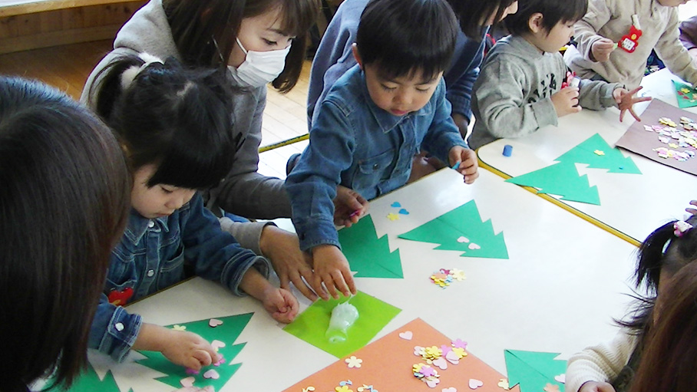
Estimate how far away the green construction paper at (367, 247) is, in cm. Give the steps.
Edges: (342, 250), (399, 250)
Real size ≈ 11.1 cm
Apparent size = 399 - 342 = 57 px
Focal length ≈ 640 px
Distance = focal length × real size / apparent size = 640 × 11.1 / 57 = 124.6 cm
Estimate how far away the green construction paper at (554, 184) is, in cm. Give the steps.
Edges: (512, 177), (599, 205)
Real size ≈ 22.2 cm
Apparent size = √((599 - 512)² + (205 - 177)²) = 91 px
Distance = focal length × real size / apparent size = 640 × 22.2 / 91 = 156.1 cm
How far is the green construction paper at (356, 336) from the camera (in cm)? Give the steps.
Edges: (283, 329), (400, 309)
Real size ≈ 19.6 cm
Apparent size = √((400 - 283)² + (329 - 309)²) = 119 px
Distance = focal length × real size / apparent size = 640 × 19.6 / 119 = 105.4 cm
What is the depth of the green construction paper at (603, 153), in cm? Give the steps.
Edges: (559, 157), (641, 173)
Real size ≈ 22.2 cm
Apparent size = √((641 - 559)² + (173 - 157)²) = 84 px
Distance = focal length × real size / apparent size = 640 × 22.2 / 84 = 169.1 cm
